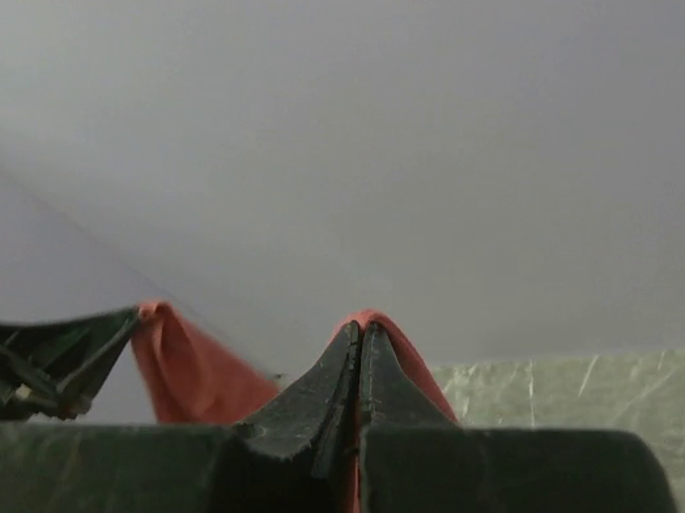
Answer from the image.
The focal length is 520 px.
Is the camera closer to the spot at (130, 65) than to the spot at (429, 115)? -> No
Determine whether the spot at (557, 269) is located at a distance greater than 1000 millimeters from the camera. -> No
Compute the depth of the spot at (503, 239) in camera coordinates. [millimeters] -> The depth is 566 millimeters.
Which of these is closer to the viewer: the spot at (434, 353) or the spot at (294, 60)? -> The spot at (294, 60) is closer.
Find the distance between the spot at (526, 191) and the camera. [millimeters] -> Approximately 506 millimeters.
The spot at (526, 191) and the spot at (557, 269): distance (millimeters)? -> It comes to 121 millimeters.
